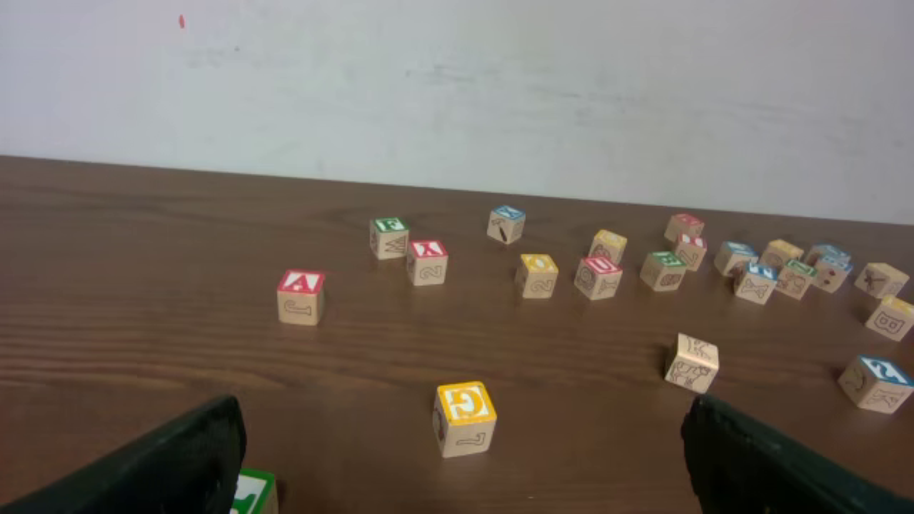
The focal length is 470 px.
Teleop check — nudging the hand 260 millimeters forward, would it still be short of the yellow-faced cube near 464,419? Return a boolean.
False
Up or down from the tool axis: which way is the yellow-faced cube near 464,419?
Down
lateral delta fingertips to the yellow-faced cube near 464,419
Right by 3 millimeters
